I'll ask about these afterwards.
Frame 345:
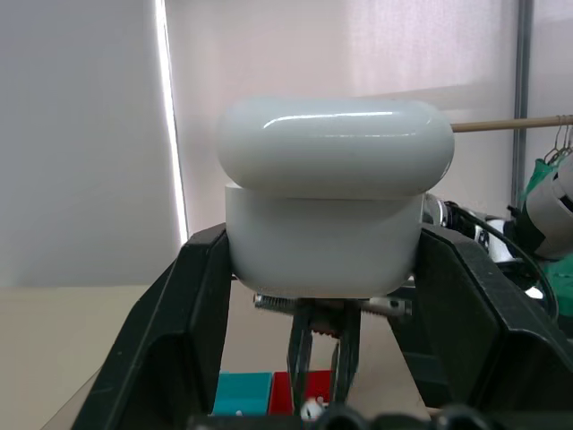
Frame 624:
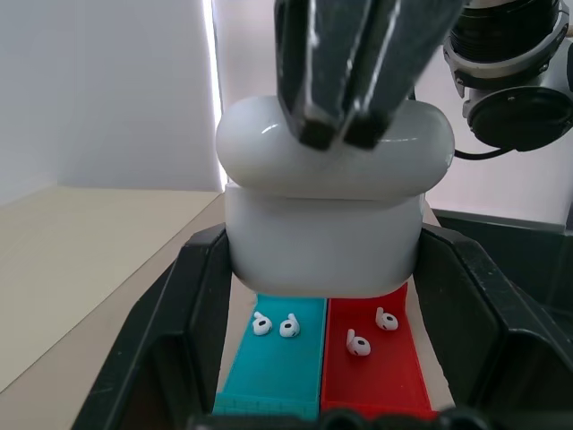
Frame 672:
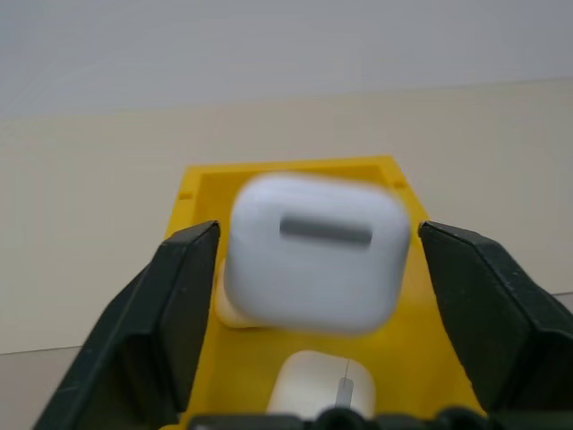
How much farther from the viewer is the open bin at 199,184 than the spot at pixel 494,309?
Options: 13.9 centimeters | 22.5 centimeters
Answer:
13.9 centimeters
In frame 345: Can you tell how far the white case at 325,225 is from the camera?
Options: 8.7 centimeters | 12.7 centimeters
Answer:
8.7 centimeters
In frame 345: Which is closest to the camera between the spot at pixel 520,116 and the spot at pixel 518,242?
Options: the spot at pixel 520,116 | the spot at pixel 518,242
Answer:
the spot at pixel 518,242
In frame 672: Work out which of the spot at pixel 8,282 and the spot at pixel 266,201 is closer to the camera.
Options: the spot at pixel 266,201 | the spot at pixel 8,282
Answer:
the spot at pixel 266,201
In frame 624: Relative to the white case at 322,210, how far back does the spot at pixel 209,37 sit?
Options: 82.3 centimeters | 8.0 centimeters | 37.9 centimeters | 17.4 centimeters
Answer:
82.3 centimeters
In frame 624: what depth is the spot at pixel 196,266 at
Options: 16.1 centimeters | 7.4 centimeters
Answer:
7.4 centimeters
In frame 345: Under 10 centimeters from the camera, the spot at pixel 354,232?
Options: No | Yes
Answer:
Yes
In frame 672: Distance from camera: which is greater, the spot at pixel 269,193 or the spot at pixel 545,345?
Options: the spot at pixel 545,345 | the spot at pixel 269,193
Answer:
the spot at pixel 269,193
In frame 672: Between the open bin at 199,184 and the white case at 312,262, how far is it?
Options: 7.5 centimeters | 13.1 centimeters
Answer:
13.1 centimeters
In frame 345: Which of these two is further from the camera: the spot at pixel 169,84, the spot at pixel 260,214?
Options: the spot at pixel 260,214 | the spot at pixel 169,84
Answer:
the spot at pixel 169,84
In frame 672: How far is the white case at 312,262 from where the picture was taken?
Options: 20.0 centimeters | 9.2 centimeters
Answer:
9.2 centimeters
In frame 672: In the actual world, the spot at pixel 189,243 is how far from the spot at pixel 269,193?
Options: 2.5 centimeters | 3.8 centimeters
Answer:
2.5 centimeters
